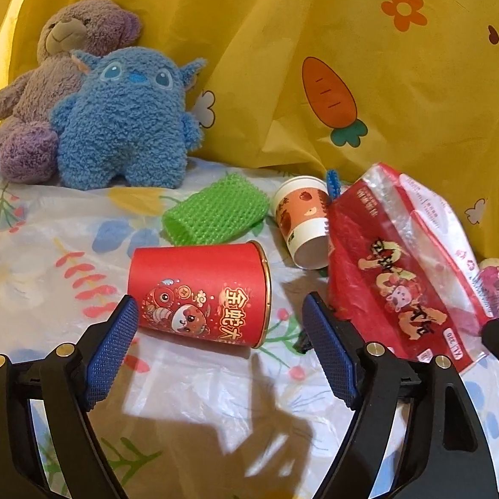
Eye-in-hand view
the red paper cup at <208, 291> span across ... 58 mm
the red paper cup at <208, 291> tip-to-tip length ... 83 mm
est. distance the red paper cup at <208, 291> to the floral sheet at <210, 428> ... 85 mm
